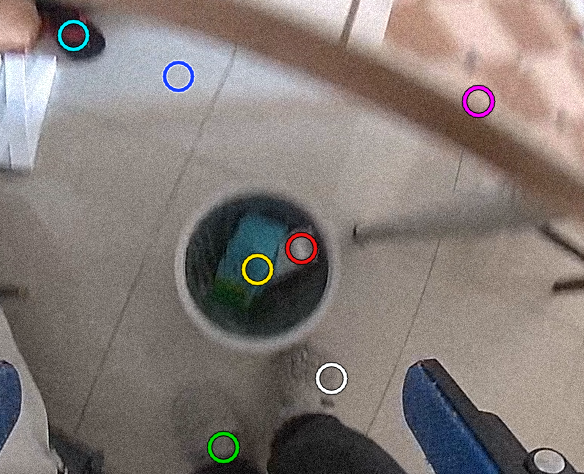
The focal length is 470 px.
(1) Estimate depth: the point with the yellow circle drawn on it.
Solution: Estimated at 77 centimeters.
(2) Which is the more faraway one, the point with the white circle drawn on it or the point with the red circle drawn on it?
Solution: The point with the white circle drawn on it, I'd say.
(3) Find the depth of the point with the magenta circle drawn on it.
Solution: The point with the magenta circle drawn on it sits about 24 centimeters away.
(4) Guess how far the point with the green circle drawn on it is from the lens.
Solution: Somewhere near 78 centimeters.
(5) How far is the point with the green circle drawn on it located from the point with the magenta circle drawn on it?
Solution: It's about 75 centimeters.
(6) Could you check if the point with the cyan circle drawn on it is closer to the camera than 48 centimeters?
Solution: no
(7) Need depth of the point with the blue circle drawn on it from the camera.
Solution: It's 93 centimeters away.
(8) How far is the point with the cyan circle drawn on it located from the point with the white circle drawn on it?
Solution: 90 centimeters
